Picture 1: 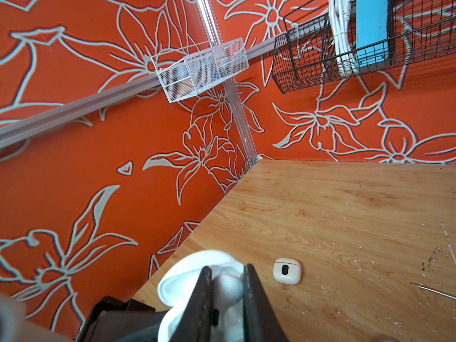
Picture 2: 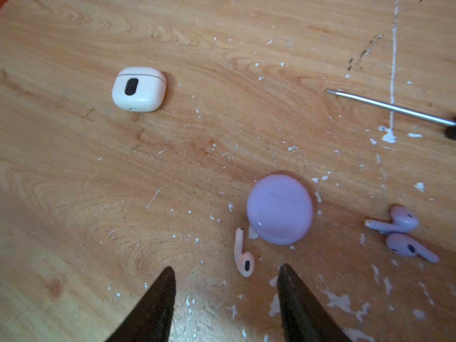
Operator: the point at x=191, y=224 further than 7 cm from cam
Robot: yep
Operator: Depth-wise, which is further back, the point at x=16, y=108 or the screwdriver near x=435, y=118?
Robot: the point at x=16, y=108
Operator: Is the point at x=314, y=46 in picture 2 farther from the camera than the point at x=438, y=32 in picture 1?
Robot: nope
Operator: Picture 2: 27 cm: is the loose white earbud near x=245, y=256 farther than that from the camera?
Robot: nope
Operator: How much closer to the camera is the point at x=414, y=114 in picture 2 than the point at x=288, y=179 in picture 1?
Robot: 48.6 cm
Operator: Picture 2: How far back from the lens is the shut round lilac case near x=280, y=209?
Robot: 14.2 cm
